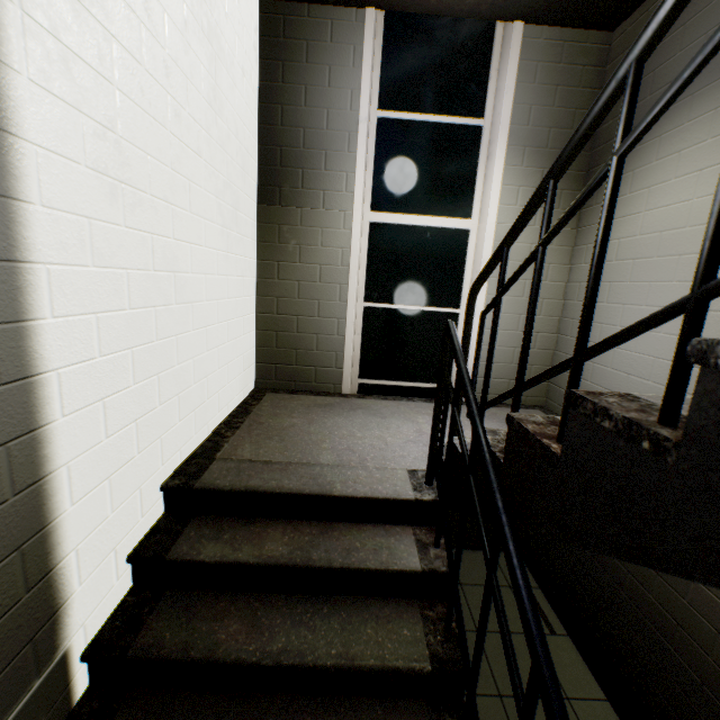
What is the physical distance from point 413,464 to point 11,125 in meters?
2.26

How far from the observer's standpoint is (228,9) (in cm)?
238

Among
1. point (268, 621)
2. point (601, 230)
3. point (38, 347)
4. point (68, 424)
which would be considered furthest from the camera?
point (268, 621)

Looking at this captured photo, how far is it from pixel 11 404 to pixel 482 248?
3.45 meters

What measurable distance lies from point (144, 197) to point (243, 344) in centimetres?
171

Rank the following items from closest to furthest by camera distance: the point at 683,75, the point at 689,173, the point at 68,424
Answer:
1. the point at 683,75
2. the point at 68,424
3. the point at 689,173

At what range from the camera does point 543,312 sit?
3557 millimetres

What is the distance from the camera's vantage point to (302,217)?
11.0ft

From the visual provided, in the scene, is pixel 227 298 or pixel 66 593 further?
pixel 227 298

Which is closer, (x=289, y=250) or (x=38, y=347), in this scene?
(x=38, y=347)

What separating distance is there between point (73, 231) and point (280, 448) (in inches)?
63.7

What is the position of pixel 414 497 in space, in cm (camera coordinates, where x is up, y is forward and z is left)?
(-74, 193, -29)

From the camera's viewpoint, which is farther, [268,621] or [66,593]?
[268,621]

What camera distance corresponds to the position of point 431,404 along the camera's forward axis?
139 inches

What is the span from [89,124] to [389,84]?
2.93 metres

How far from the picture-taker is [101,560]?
1459 millimetres

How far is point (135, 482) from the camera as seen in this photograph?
5.45 feet

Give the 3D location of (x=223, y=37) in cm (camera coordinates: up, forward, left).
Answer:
(207, 231, 88)

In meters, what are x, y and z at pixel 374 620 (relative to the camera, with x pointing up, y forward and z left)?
(-1.15, 1.59, -0.06)

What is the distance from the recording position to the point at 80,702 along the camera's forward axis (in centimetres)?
137

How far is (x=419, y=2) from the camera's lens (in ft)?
9.53

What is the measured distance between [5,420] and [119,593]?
1.05 metres

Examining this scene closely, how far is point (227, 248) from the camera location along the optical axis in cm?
264
